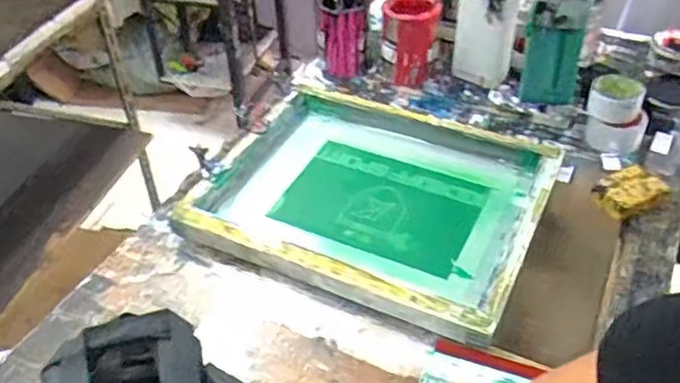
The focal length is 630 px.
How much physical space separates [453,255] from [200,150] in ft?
1.452

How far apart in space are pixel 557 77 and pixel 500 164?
0.309 meters

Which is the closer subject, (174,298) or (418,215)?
(174,298)

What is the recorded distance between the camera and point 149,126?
188.4cm

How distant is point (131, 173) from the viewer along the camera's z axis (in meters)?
2.214

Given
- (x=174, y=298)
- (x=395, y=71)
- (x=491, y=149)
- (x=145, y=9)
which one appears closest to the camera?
(x=174, y=298)

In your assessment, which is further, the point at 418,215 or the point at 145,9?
the point at 145,9

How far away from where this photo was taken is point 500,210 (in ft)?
3.202

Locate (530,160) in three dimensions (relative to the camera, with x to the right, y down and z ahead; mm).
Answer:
(319, -52, 1044)

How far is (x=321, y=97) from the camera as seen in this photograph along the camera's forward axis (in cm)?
117.5

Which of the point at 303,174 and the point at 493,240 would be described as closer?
the point at 493,240

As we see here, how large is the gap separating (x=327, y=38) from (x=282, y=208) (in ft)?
1.325

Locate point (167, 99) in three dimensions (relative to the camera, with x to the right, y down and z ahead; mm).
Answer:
(-763, -407, 2761)

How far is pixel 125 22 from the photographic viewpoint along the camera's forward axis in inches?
98.19

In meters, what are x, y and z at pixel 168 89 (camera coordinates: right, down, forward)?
(-0.745, -0.446, 2.721)

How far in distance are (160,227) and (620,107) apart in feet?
2.627

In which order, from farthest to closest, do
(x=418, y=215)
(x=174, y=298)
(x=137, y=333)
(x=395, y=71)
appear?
(x=395, y=71) > (x=418, y=215) > (x=174, y=298) > (x=137, y=333)

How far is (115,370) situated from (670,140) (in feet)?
3.198

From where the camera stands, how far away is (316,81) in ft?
4.233

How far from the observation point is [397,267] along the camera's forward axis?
880 millimetres

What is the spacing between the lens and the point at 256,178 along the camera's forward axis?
1084 mm

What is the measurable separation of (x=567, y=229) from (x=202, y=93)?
187.5 centimetres

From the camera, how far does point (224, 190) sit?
1.021m
